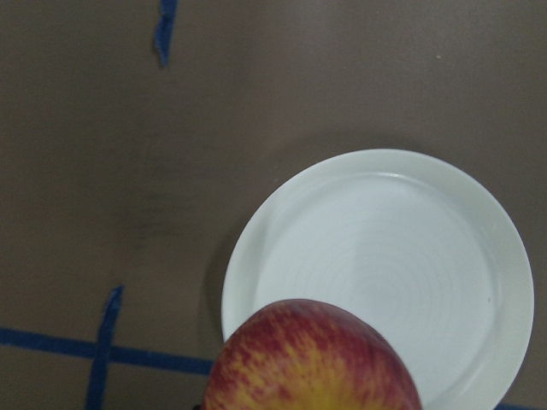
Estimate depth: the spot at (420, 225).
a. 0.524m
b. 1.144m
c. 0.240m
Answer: c
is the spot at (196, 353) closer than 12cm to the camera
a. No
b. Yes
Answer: a
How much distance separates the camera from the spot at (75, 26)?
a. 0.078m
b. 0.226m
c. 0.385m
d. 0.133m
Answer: b
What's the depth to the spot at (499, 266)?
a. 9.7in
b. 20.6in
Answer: a
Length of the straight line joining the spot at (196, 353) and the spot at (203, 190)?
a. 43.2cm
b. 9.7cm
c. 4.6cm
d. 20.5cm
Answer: b
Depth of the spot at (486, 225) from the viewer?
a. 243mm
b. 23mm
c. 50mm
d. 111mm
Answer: a
